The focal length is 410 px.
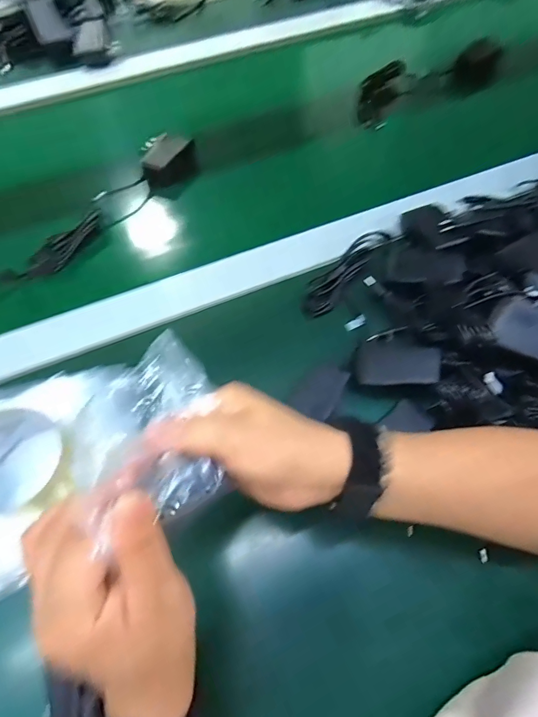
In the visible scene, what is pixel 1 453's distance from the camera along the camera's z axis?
33.1 centimetres

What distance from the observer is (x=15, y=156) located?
0.691 metres

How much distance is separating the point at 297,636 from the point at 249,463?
8.65 inches

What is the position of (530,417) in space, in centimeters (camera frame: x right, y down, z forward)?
(22.5, 5.1, 35.6)

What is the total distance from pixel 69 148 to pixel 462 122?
71.3 centimetres

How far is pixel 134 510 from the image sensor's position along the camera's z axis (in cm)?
18.6

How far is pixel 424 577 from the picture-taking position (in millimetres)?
344

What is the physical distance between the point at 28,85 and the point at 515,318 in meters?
0.761

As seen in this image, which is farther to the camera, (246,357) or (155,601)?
(246,357)

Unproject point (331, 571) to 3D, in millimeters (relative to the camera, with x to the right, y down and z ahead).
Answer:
(55, 189, 367)

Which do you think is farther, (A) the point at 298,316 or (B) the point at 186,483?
(A) the point at 298,316

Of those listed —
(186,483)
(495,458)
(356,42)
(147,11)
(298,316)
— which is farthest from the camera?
(356,42)

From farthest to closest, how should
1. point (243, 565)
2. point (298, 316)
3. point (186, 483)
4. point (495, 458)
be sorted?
point (298, 316)
point (243, 565)
point (495, 458)
point (186, 483)

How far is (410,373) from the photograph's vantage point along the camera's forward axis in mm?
362

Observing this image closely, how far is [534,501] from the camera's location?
0.258 m

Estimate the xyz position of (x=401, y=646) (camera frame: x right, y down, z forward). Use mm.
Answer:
(107, 232, 334)

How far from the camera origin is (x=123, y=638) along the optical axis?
0.601 ft

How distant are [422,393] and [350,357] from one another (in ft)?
0.243

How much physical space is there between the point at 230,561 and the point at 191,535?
0.042 meters

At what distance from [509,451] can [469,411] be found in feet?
0.203

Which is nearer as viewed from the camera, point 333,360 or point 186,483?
point 186,483

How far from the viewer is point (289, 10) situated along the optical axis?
2.539 feet

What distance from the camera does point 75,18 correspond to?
0.674m
